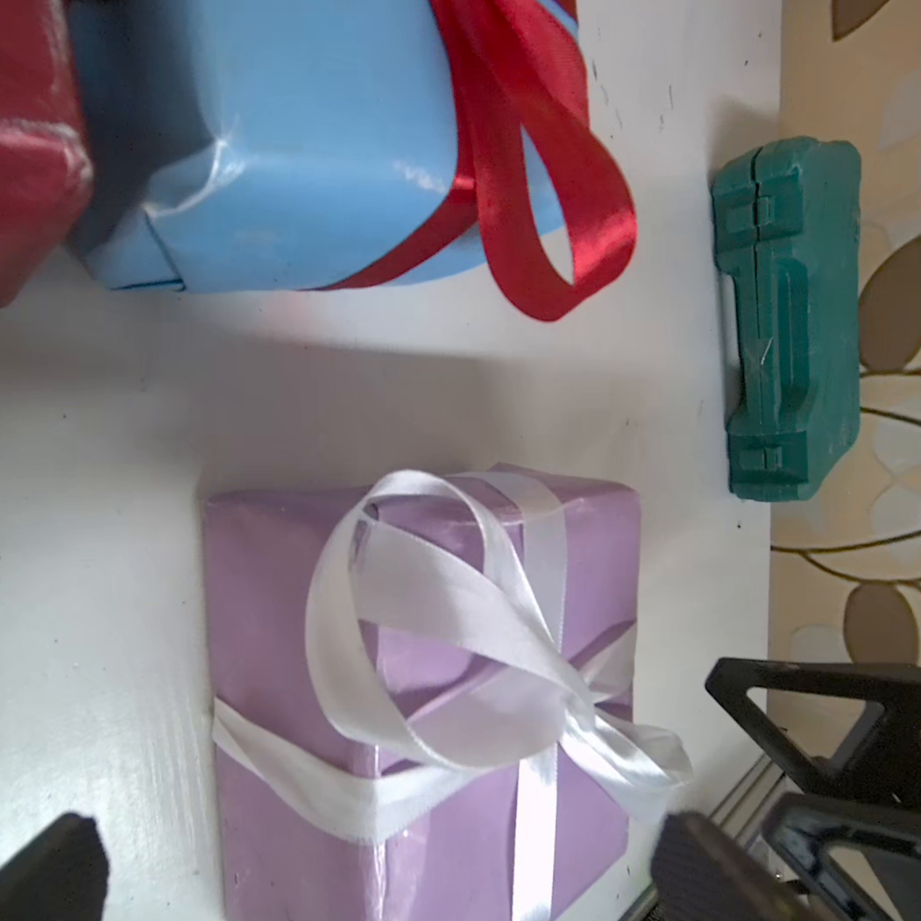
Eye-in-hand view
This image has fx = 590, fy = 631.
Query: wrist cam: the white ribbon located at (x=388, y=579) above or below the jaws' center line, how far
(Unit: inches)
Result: up 0.7 in
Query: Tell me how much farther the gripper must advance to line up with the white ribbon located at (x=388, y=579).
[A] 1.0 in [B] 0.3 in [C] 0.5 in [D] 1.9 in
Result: [D] 1.9 in
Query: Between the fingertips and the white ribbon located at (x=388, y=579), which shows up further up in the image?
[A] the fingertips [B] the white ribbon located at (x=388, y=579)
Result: [B] the white ribbon located at (x=388, y=579)
